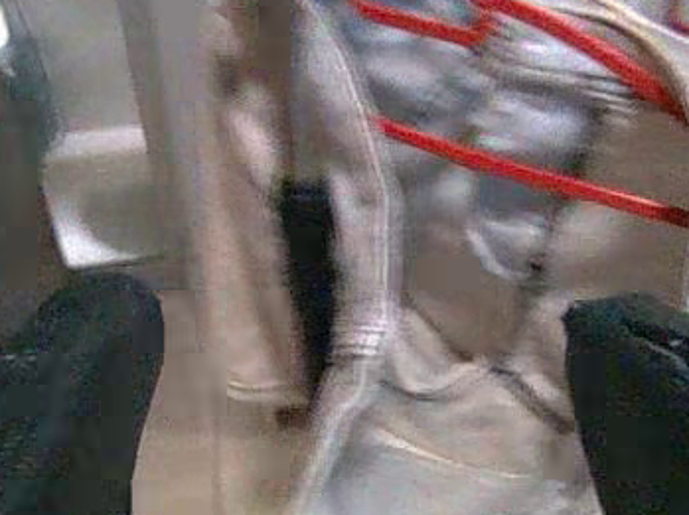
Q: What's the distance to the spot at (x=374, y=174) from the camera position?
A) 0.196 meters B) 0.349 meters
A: B
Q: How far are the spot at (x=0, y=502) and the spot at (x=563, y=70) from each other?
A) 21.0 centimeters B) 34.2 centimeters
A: B
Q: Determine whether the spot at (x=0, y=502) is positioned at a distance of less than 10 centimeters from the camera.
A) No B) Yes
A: B
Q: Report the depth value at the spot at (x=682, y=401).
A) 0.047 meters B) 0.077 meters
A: B
